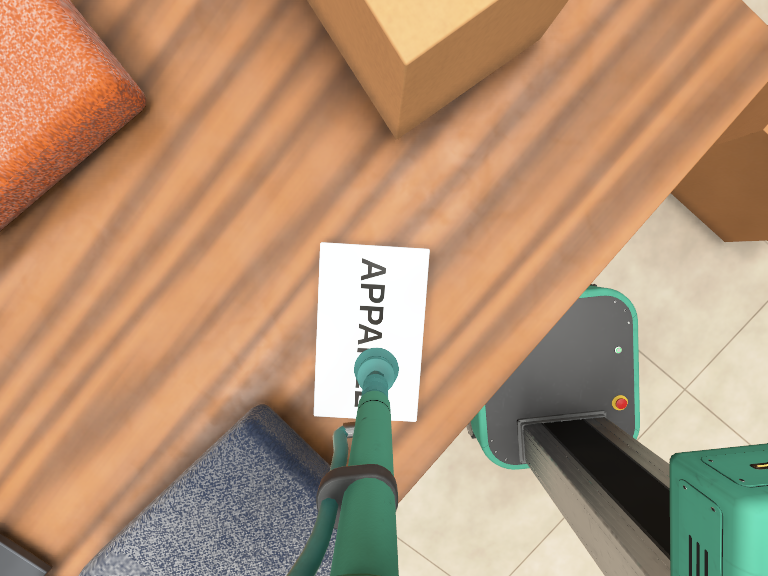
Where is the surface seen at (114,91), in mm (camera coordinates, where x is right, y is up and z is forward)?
(-247, 180, 280)

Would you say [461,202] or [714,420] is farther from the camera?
[714,420]

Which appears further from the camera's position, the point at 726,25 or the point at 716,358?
the point at 716,358

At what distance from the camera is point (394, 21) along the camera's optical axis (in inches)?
7.64

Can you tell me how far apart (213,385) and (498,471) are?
1.262 m

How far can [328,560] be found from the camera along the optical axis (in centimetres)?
32.3

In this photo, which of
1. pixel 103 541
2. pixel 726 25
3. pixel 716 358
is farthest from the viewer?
pixel 716 358

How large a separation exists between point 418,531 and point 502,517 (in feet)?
1.145

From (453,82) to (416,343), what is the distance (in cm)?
25.8

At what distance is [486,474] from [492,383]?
1122 millimetres

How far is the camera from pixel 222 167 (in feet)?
1.076

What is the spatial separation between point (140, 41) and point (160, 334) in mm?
308

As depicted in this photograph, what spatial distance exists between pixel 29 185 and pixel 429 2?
0.403m

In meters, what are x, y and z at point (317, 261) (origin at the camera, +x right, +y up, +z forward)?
(-0.074, 0.029, 0.339)

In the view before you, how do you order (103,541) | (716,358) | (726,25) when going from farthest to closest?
(716,358), (103,541), (726,25)

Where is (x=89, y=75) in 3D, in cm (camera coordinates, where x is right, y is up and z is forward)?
(-26.1, 18.8, 27.1)

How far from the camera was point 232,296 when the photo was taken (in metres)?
0.343

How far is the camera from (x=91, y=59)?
0.271 m

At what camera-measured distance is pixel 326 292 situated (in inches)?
13.27

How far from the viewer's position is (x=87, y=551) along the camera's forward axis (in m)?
0.375

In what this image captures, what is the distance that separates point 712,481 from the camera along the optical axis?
299 millimetres

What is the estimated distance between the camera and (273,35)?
314mm

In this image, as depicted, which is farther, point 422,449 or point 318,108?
point 422,449
